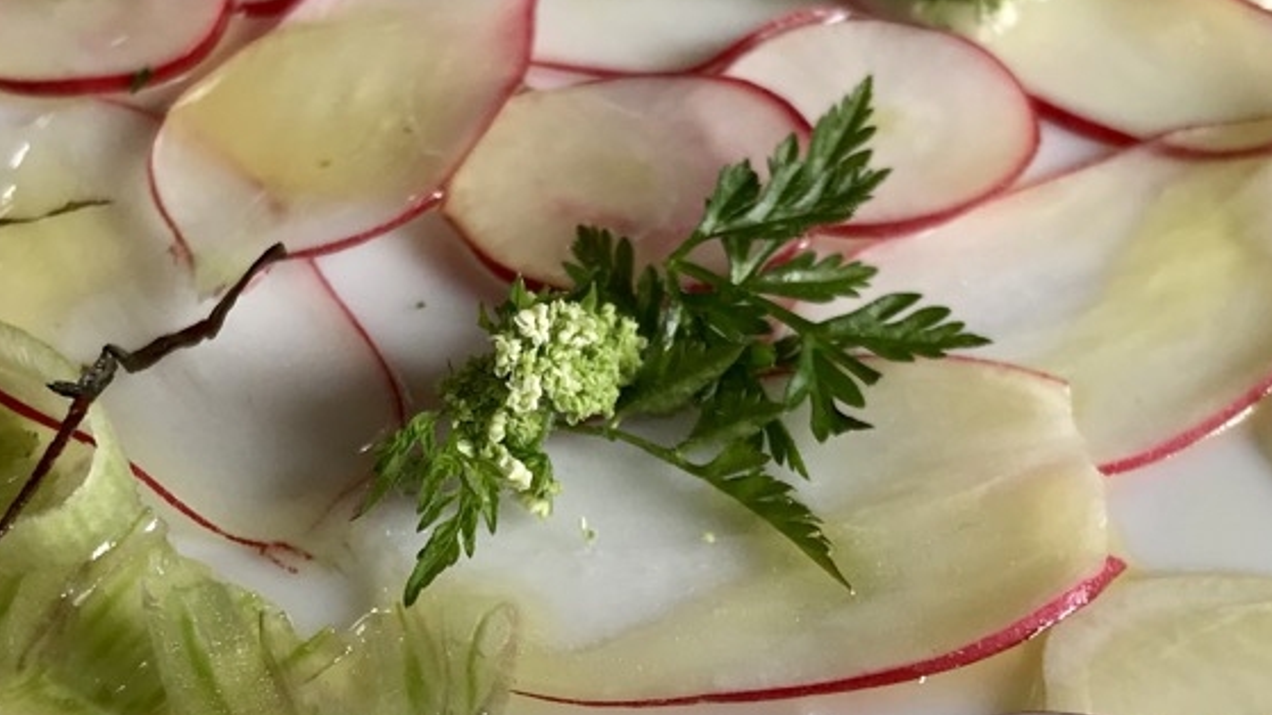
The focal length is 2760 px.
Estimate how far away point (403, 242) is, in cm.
21.6
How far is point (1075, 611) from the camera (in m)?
0.186
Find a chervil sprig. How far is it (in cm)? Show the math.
Position in the image: (679, 356)
Opposite edges: (376, 490), (865, 267)
Apparent size = √((865 - 376)² + (490 - 267)²) = 537 px
True size ≈ 3.7 cm
Depth = focal length · true size / apparent size = 2760 · 3.7 / 537 = 19.0 cm
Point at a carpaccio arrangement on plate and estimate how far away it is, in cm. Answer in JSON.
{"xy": [583, 440], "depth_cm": 19.5}
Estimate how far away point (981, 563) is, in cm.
18.7
